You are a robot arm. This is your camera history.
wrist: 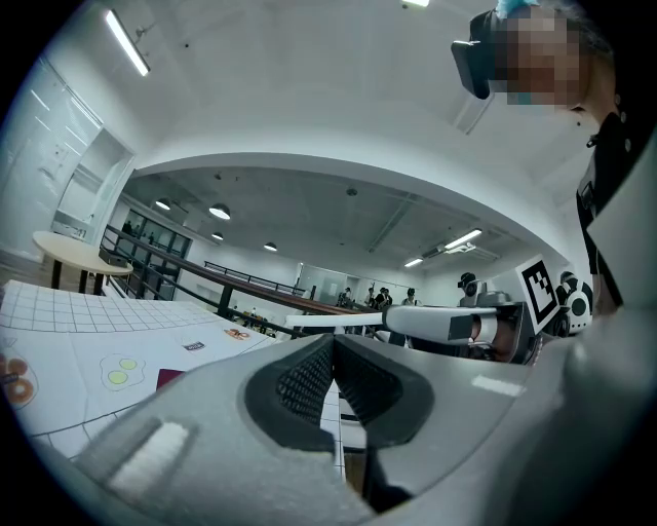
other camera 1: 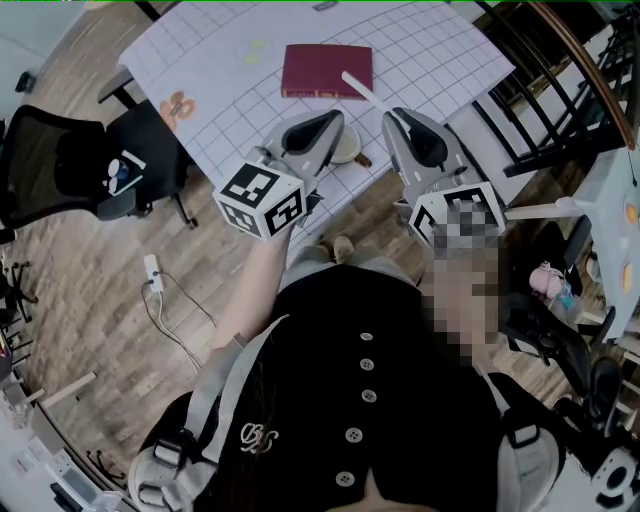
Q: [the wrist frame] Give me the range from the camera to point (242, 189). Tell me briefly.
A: Maybe 372 cm.
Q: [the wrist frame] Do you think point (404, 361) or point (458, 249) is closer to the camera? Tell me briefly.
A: Point (404, 361) is the nearer one.
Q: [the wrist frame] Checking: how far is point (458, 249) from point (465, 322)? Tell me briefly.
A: They're about 443 cm apart.
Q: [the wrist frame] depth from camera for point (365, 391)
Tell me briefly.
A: Close to 7 cm.
